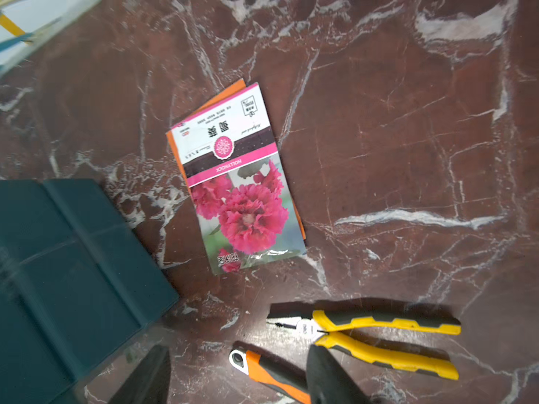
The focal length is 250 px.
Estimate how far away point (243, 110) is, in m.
0.27
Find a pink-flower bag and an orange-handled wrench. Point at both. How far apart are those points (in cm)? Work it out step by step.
Pink-flower bag: pixel (241, 182), depth: about 28.3 cm
Orange-handled wrench: pixel (271, 373), depth: about 28.8 cm
Difference across the image: about 21.0 cm
Depth difference = 28.8 - 28.3 = 0.5 cm
Straight-line distance = sqrt(difference across the image^2 + depth difference^2) = sqrt(21.0^2 + 0.5^2) = 21.0 cm
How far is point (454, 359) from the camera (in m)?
0.23
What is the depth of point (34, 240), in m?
0.24
